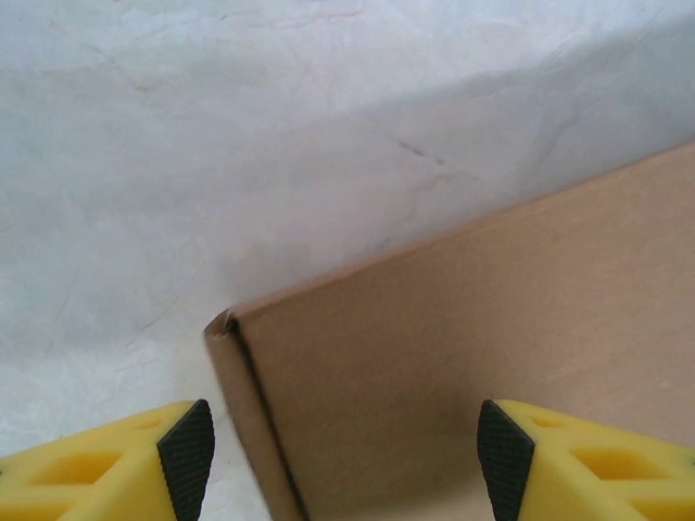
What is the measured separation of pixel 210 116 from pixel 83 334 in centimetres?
8.0

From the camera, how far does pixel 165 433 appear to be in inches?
2.89

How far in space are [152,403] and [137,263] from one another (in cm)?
4.5

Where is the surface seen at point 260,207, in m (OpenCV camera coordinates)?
(-0.027, -0.018, 0.142)

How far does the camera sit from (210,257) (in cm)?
13.9

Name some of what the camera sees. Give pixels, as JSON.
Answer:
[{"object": "paper box", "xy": [489, 347]}]

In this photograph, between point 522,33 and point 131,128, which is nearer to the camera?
point 131,128

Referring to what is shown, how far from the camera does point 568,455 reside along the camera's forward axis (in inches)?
2.56

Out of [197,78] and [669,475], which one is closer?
[669,475]

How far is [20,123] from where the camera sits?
0.130 metres

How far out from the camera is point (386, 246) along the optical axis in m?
0.148

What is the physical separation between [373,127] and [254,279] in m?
0.066

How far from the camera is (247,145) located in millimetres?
141

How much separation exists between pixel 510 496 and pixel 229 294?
0.097 meters

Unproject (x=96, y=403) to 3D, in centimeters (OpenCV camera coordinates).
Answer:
(-7.6, 4.4, 13.2)

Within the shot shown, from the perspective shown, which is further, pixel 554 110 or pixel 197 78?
pixel 554 110

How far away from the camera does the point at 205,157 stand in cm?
13.9

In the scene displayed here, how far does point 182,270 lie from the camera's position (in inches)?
5.39
